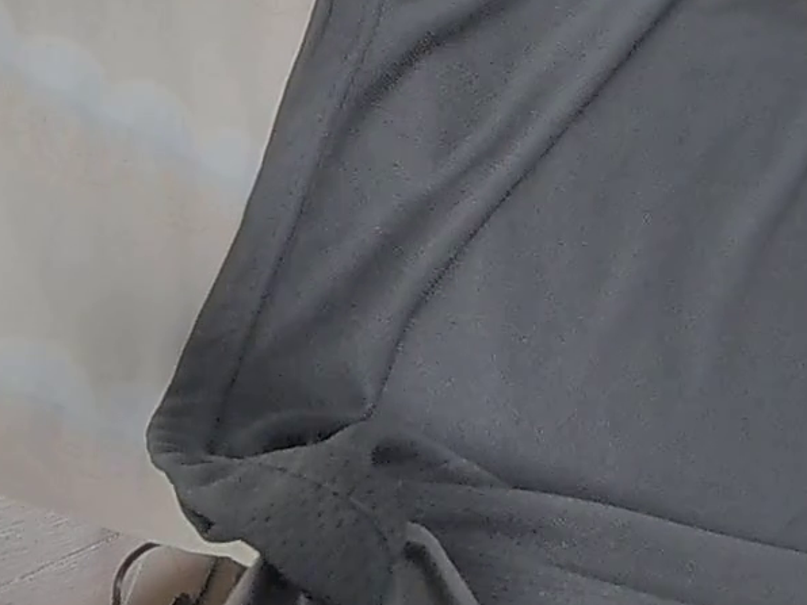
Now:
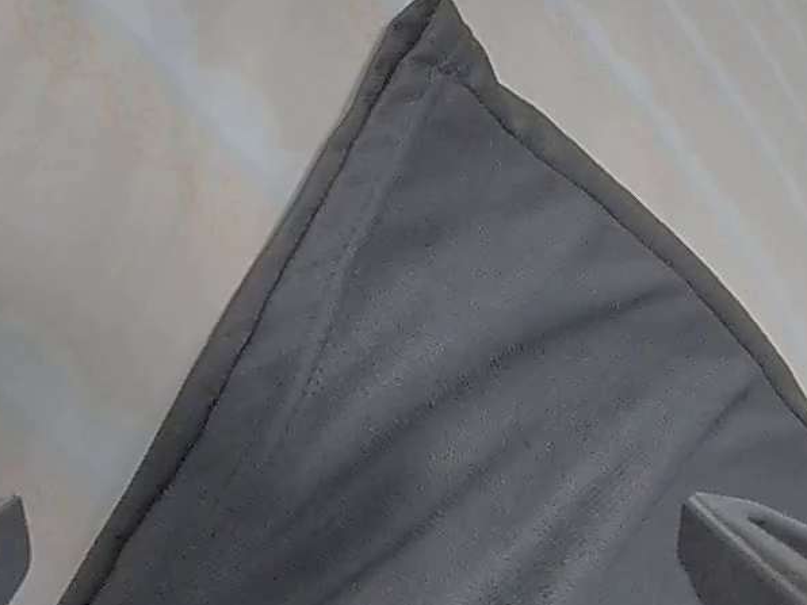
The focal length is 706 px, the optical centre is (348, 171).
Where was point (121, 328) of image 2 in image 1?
out of view
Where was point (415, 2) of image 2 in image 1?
out of view
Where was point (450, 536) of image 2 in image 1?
[526, 8]
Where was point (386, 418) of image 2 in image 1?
out of view
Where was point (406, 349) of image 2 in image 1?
out of view
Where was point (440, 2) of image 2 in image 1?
out of view
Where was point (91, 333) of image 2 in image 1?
out of view
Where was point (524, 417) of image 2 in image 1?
out of view
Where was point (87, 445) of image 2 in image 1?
out of view
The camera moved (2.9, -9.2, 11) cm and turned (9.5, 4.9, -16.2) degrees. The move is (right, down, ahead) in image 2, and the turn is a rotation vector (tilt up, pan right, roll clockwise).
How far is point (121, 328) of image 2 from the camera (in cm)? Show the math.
Match in image 1: out of view, so can't triangulate
Estimated depth ≈ 14.0 cm
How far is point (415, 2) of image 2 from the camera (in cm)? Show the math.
Match in image 1: out of view, so can't triangulate
Estimated depth ≈ 21.2 cm
